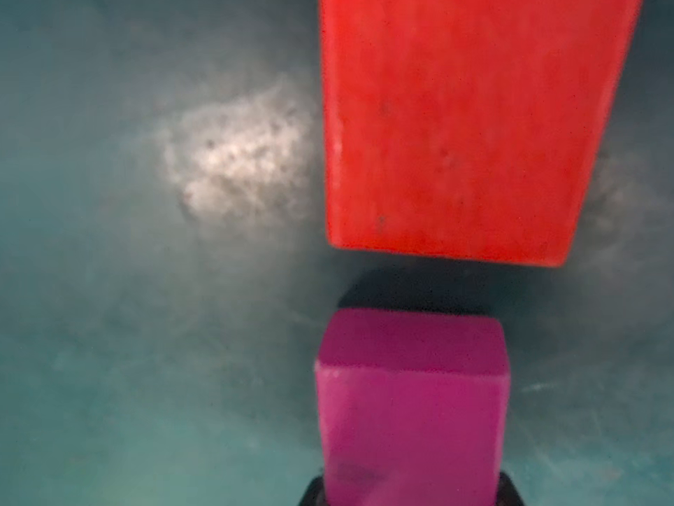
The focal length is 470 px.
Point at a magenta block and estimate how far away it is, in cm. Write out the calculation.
Pixel: (410, 374)
Edge pixels: (324, 463), (497, 474)
Size in pixels = sqrt((497 - 324)^2 + (474 - 463)^2) = 173 px
Real size: about 2.8 cm
Distance = focal length * real size / size in pixels = 470 * 2.8 / 173 = 7.6 cm
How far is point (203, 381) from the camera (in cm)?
9.6
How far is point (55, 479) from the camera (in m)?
0.118
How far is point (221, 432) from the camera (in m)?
0.105
